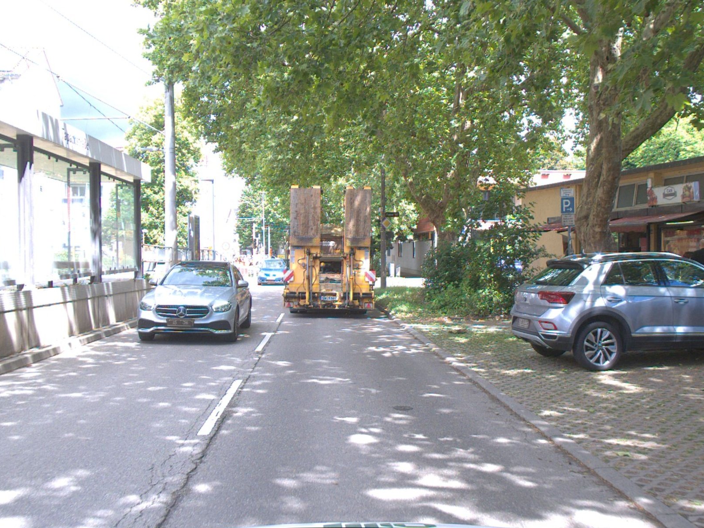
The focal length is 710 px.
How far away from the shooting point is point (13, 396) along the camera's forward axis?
8086mm

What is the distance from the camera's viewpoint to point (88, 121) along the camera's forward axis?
23.0m

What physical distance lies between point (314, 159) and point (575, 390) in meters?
19.6

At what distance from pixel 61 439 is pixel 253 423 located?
5.85 ft

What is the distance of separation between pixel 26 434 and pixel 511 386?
18.8 feet

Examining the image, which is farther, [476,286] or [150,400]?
[476,286]

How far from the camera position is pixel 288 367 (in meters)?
10.7

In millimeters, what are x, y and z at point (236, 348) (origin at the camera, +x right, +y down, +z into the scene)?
(-2093, 1460, 12924)

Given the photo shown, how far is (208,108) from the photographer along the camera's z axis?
24081 mm

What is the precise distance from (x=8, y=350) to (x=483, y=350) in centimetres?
767

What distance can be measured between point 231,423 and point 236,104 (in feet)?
66.8

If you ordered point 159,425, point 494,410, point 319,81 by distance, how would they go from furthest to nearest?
point 319,81 > point 494,410 > point 159,425

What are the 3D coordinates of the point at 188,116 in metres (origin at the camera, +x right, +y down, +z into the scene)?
(-6.03, -5.15, 26.01)

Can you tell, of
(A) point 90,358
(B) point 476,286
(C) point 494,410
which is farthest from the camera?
(B) point 476,286

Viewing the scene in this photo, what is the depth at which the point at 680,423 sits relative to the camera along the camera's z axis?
687 cm

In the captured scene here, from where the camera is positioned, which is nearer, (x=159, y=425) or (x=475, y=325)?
(x=159, y=425)

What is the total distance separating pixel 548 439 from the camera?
20.9 feet

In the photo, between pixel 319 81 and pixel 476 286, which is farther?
pixel 476 286

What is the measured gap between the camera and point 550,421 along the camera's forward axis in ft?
23.1

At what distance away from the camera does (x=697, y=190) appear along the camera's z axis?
1918 centimetres

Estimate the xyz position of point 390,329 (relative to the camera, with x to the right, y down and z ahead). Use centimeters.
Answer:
(93, 149, 1689)

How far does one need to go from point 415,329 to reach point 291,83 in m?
7.42

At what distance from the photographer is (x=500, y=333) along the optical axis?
49.9ft
